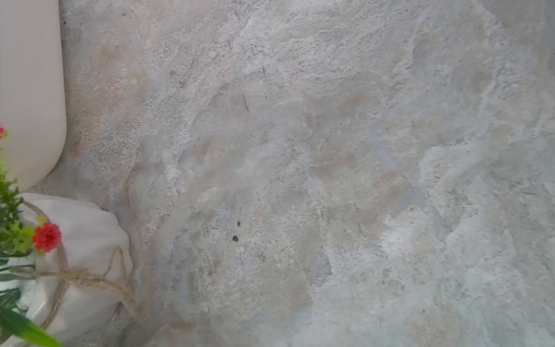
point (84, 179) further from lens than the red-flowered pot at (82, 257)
Yes
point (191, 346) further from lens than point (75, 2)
No
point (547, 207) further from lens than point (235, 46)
No
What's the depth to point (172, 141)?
Approximately 253 millimetres
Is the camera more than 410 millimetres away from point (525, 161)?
No
